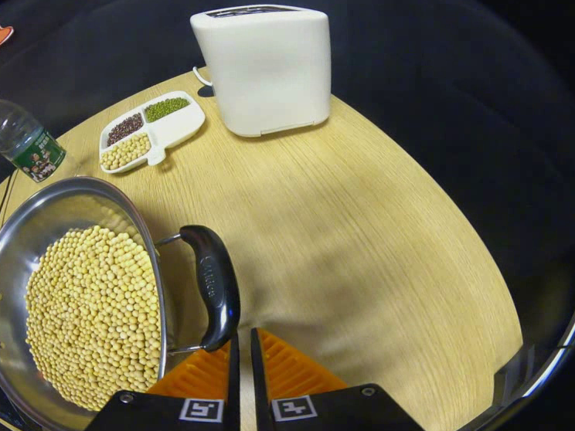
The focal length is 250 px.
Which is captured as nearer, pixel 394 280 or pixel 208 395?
pixel 208 395

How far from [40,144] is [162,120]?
5.45 inches

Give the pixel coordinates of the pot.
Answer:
[4,297]

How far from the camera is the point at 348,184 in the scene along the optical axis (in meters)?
0.197

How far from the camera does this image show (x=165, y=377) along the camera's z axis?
0.244 feet

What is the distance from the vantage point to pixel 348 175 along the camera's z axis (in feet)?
0.662

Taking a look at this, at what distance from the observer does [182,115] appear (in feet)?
0.804

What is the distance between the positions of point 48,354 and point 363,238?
29.2cm

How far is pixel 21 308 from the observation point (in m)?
0.132

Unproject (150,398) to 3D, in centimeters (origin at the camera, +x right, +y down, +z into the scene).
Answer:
(-4.0, 6.6, 5.1)

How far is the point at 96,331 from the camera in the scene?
133 millimetres

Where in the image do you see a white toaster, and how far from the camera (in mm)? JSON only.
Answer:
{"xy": [267, 69], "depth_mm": 166}

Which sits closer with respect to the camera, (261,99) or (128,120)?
(261,99)

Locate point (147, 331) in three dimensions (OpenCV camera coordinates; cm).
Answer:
(-9.2, 8.9, 13.6)

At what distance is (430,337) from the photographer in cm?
13.2

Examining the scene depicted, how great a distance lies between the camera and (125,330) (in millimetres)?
135

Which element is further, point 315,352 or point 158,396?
point 315,352

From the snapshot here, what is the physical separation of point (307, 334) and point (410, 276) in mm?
82

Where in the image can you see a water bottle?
(16, 135)

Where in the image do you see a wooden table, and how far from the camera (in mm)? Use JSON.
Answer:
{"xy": [359, 235], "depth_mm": 173}

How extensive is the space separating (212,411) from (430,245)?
0.579 ft
